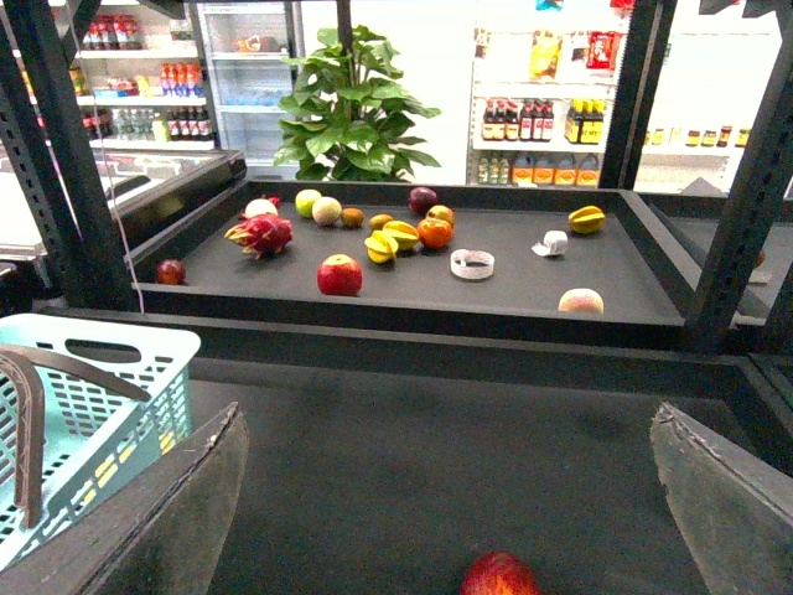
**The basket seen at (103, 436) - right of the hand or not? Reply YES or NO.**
NO

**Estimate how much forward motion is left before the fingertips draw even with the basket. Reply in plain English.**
Around 24.2 centimeters to go.

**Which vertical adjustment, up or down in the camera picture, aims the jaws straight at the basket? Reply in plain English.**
In the picture, down.

